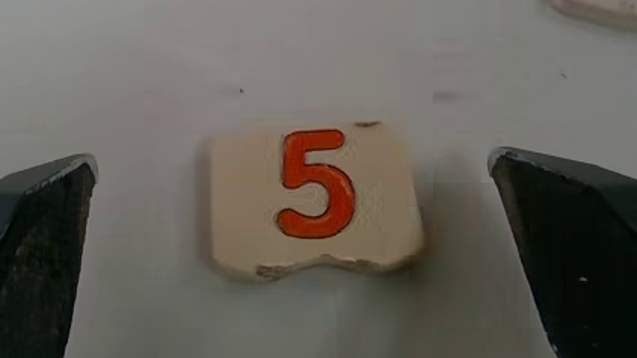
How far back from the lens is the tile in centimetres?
That's 10.1 cm.

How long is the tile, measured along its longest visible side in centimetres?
About 3.6 cm, I think.

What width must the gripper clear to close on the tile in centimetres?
Approximately 2.5 cm.

